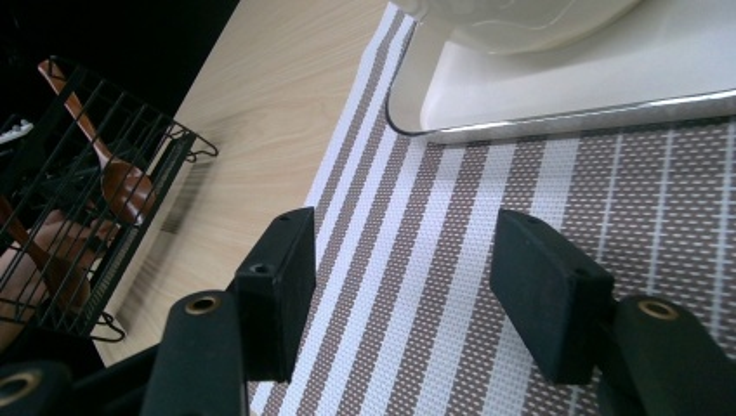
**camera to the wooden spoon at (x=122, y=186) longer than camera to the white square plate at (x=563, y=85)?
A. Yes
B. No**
A

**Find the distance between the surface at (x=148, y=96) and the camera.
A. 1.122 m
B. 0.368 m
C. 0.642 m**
A

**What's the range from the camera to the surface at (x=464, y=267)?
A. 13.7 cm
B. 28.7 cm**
A

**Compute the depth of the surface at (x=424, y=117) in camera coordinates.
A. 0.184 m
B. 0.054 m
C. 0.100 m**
A

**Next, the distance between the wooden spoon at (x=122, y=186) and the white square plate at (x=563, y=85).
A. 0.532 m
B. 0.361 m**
B

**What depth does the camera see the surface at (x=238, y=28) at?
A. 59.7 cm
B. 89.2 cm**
A

